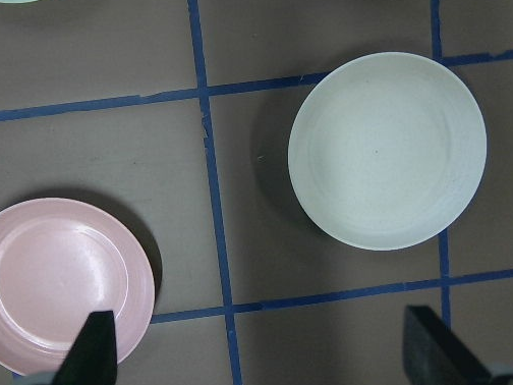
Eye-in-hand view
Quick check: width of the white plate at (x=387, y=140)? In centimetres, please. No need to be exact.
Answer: 20 cm
